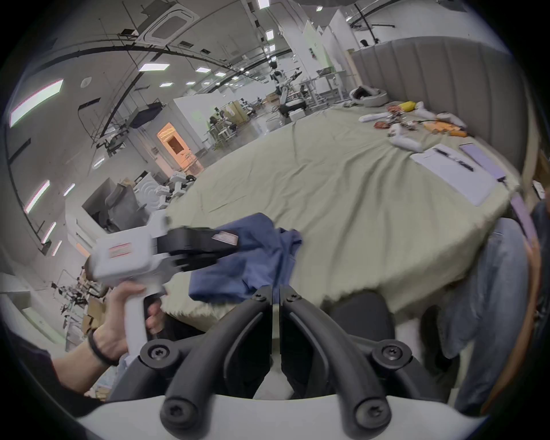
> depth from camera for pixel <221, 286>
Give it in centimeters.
The estimated depth of pixel <221, 286> from the camera is 26.9 cm.
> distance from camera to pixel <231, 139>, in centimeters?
Pixel <231, 139> has a depth from the camera of 527.3 cm.
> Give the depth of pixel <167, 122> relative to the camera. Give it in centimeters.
Seen from the camera, pixel <167, 122> lies at a depth of 536.3 cm.
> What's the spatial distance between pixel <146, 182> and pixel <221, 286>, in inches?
Straight-line distance, pixel <146, 182> to pixel <221, 286>: 119.2 in.
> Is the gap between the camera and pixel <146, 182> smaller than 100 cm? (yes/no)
no
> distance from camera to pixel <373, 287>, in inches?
In camera coordinates, pixel <373, 287> has a depth of 7.4 in.
